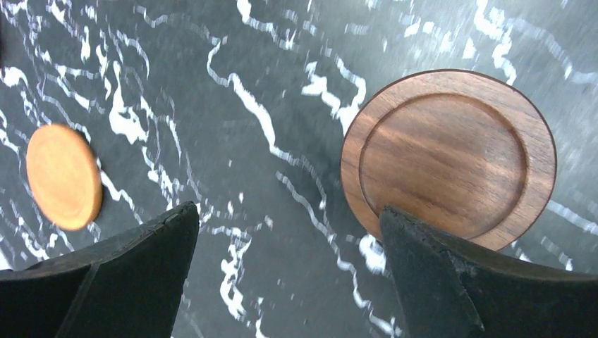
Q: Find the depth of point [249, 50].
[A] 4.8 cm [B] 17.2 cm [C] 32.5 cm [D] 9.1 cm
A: [B] 17.2 cm
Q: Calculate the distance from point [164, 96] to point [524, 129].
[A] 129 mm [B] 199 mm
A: [B] 199 mm
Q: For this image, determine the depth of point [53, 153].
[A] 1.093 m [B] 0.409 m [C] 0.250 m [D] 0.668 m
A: [C] 0.250 m
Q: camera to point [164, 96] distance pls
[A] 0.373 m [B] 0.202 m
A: [B] 0.202 m
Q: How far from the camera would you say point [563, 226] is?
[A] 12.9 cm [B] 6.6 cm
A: [A] 12.9 cm
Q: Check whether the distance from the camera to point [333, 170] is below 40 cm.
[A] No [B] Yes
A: [B] Yes
